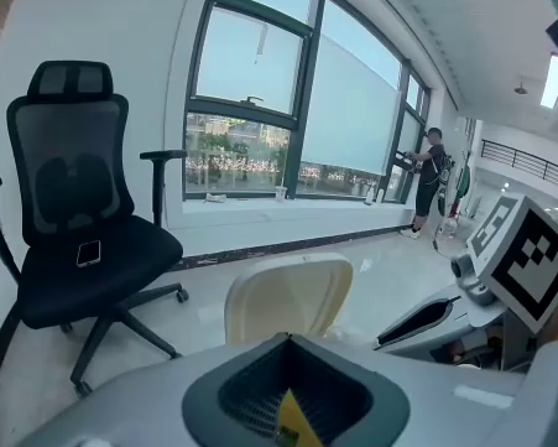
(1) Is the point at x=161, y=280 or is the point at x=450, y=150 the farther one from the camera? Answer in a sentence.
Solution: It would be the point at x=450, y=150.
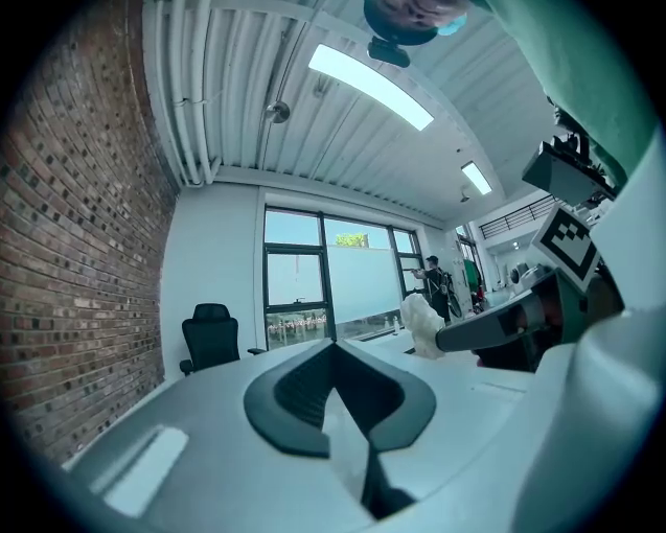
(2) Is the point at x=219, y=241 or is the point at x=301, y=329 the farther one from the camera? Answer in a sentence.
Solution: It would be the point at x=301, y=329.
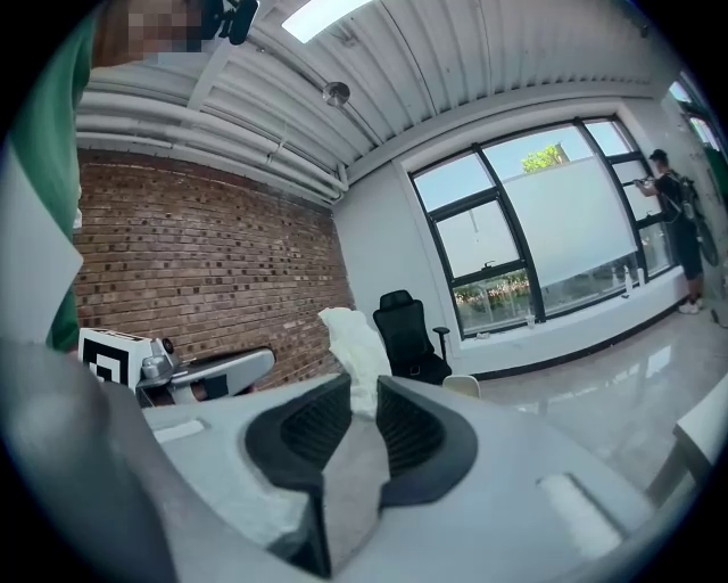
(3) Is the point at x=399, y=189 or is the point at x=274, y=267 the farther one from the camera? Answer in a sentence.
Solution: It would be the point at x=399, y=189.
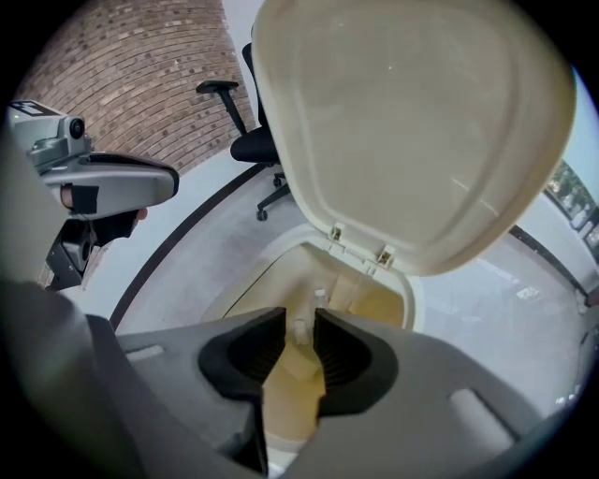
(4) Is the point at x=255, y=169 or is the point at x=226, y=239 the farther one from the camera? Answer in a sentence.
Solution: It would be the point at x=255, y=169.
